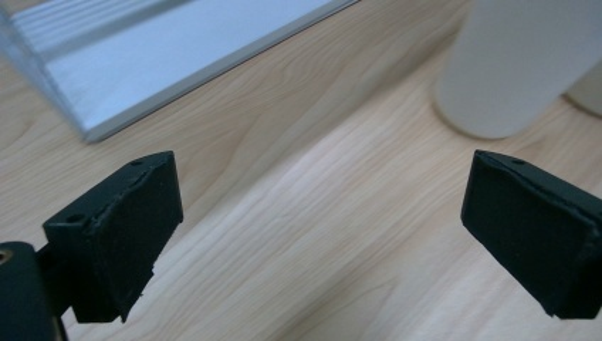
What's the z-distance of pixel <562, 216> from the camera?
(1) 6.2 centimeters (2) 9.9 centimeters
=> 1
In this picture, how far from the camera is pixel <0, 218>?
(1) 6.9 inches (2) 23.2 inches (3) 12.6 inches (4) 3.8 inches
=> 1
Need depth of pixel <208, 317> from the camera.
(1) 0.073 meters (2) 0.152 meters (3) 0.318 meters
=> 2
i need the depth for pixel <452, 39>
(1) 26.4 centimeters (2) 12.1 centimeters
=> 1
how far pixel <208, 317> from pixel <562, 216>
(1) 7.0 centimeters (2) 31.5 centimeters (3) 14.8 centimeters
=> 3
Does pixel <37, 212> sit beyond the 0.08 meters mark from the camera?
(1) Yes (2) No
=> 1
